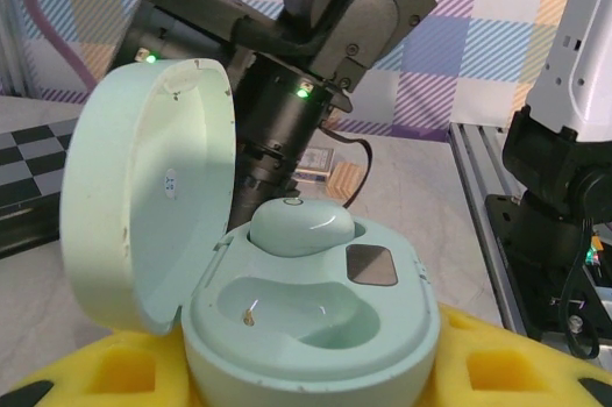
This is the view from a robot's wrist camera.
Q1. The arm must reach the earbud at <289, 227>, starting from the lid; which direction across the image is that, right or left?
A1. right

Q2. Gust hitting the lid on its centre-facing side: would it move left or right in the photo?
A2. left

